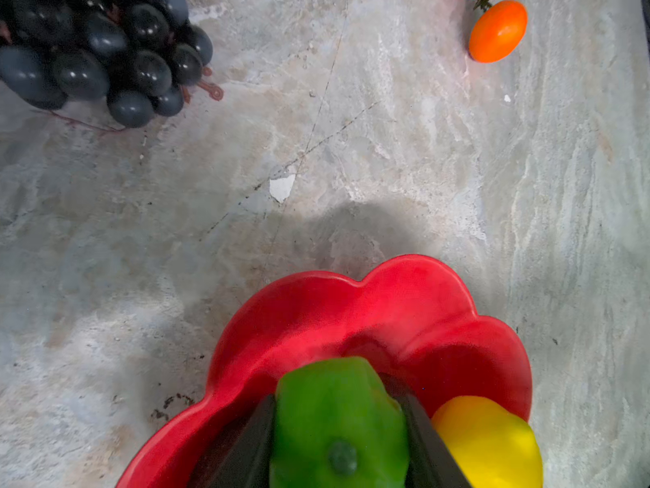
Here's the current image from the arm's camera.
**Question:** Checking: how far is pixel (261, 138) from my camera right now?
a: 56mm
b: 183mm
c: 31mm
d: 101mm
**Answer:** b

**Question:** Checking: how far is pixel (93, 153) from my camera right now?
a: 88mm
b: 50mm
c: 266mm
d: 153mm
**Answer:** d

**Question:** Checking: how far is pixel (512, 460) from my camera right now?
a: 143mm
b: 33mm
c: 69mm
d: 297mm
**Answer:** a

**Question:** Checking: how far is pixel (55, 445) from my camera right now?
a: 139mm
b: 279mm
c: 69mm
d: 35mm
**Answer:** a

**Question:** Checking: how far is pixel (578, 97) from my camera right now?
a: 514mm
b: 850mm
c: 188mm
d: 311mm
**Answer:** d

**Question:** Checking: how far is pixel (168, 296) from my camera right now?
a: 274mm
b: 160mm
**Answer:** b

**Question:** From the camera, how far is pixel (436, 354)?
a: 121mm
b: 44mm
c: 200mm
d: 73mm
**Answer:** c

